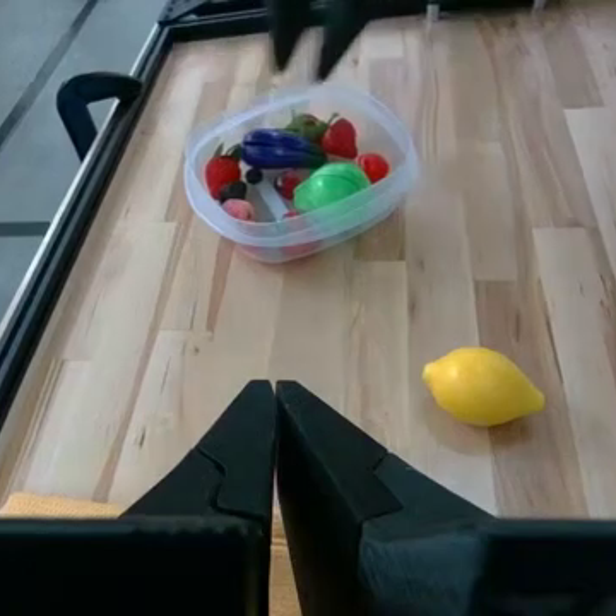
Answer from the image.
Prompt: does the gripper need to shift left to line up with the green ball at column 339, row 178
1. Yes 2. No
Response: 2

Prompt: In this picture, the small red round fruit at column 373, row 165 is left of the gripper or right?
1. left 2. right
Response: 2

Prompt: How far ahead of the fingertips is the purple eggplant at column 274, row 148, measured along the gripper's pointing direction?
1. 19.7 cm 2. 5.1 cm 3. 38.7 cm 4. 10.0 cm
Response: 3

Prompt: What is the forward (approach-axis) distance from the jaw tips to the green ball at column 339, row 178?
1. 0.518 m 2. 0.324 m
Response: 2

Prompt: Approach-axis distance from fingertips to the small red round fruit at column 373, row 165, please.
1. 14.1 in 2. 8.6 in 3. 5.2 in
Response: 1

